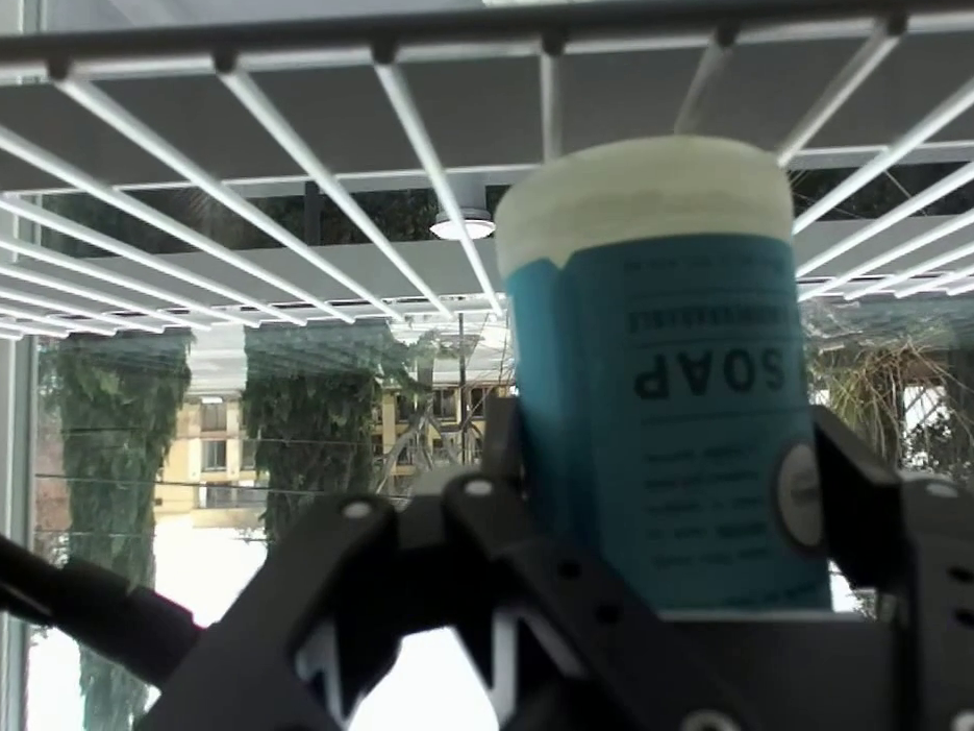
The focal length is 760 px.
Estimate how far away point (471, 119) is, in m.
0.14
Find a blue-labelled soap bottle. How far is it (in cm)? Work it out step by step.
Pixel: (674, 336)
Opposite edges: (520, 396), (804, 367)
Size in the image = √((804 − 520)² + (396 − 367)²) = 285 px
Real size ≈ 5.3 cm
Depth = focal length × real size ÷ size in the image = 760 × 5.3 ÷ 285 = 14.1 cm
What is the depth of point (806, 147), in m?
0.17
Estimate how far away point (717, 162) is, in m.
0.14
